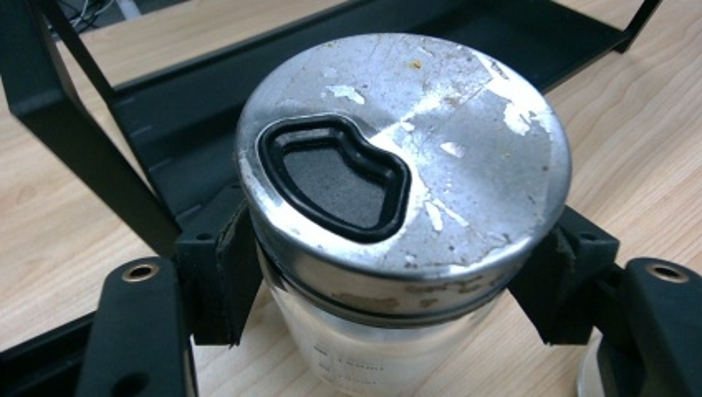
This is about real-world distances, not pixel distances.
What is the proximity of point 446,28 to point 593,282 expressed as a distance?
0.928 feet

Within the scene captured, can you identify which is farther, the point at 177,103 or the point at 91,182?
the point at 177,103

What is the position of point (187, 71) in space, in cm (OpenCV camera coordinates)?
(-12.5, -9.8, 27.4)

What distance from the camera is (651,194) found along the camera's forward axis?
212 mm

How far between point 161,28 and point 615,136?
39.2 centimetres

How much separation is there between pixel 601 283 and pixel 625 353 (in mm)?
14

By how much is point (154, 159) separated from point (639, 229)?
0.287 metres

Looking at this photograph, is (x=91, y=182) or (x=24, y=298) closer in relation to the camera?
(x=91, y=182)

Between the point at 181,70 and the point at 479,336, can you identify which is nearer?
the point at 479,336

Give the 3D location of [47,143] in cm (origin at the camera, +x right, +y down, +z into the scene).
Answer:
(-6.2, -1.1, 7.2)

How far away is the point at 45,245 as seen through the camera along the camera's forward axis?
0.203 meters

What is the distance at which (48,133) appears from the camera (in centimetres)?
7.1

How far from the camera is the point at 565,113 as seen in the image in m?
0.256

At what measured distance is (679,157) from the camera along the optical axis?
8.96 inches

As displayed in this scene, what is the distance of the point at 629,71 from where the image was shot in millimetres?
284

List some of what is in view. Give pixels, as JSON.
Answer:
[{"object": "jar", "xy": [403, 156]}]

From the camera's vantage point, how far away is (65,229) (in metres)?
0.209

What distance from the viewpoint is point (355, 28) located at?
1.001ft
